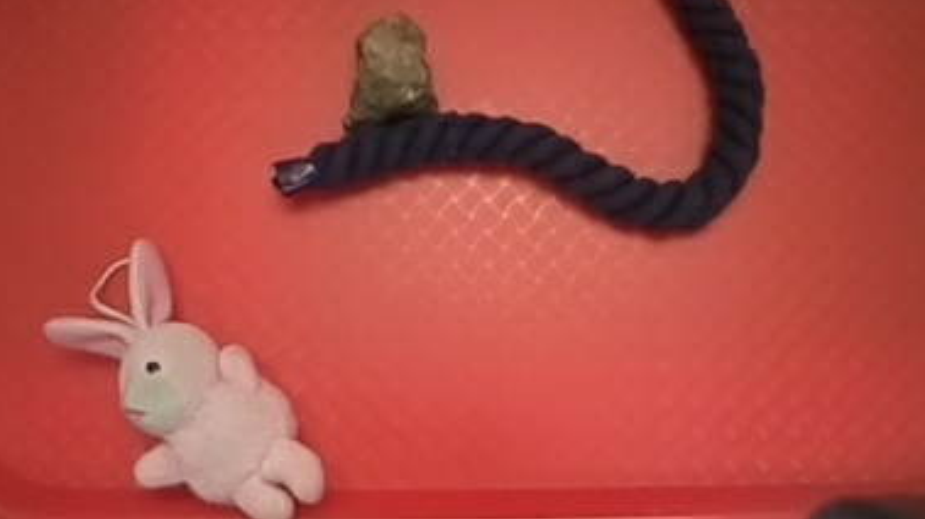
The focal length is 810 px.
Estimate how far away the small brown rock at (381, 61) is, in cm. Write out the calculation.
Physical size ≈ 3.0 cm
Opposite edges: (375, 23), (391, 112)
Size in pixels = √((391 - 375)² + (112 - 23)²) = 90 px
Distance from the camera = focal length × physical size / size in pixels = 810 × 3.0 / 90 = 27.0 cm
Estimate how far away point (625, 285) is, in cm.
28.5
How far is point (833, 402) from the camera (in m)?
0.283
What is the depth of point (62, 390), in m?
0.277
